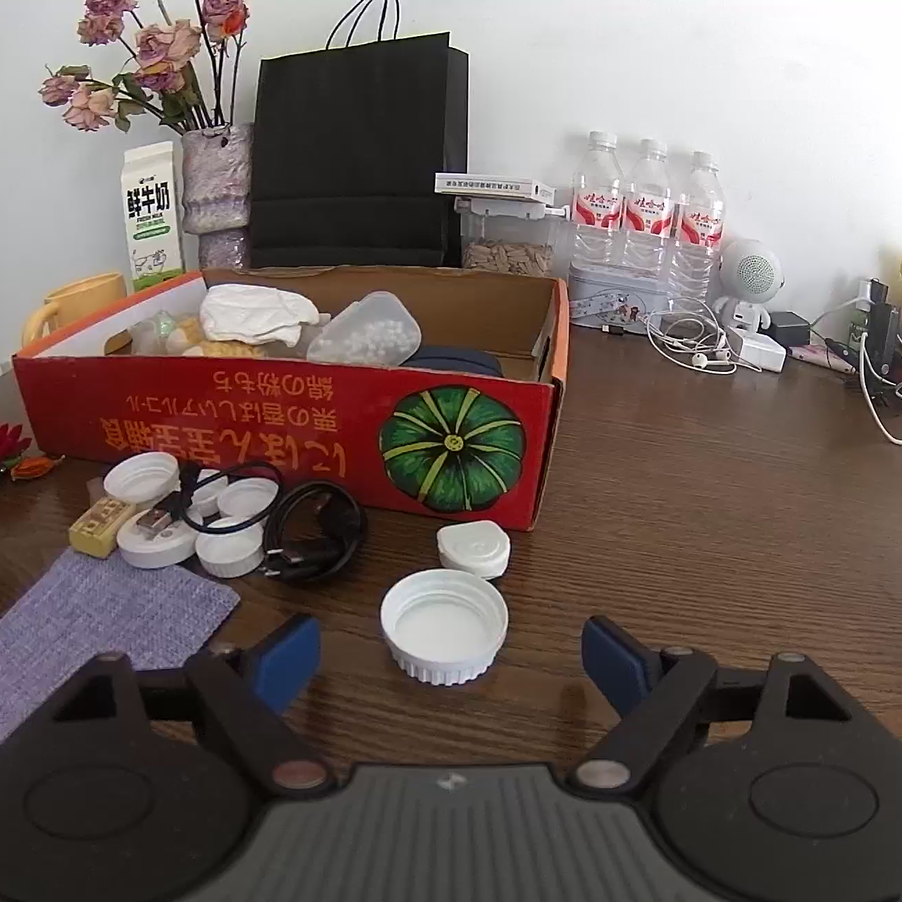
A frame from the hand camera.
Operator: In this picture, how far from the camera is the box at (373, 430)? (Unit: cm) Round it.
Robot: About 21cm.
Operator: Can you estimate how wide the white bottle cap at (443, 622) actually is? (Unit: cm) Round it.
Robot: About 4cm.
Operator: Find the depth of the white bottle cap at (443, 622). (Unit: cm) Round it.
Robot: About 17cm.
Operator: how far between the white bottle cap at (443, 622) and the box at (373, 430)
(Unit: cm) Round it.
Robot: About 8cm.
